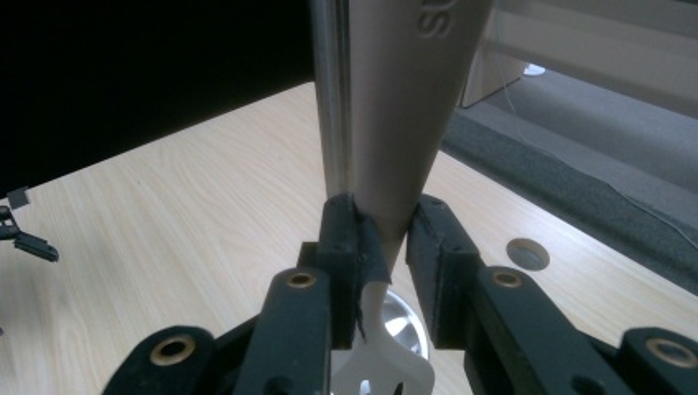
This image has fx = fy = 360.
Query: pixel 654,30 vs pixel 458,272, which is further away
Result: pixel 654,30
Query: pixel 236,185 vs pixel 618,78, which is further away
Result: pixel 618,78
Query: pixel 252,264 vs pixel 232,99, which is further away
Result: pixel 232,99
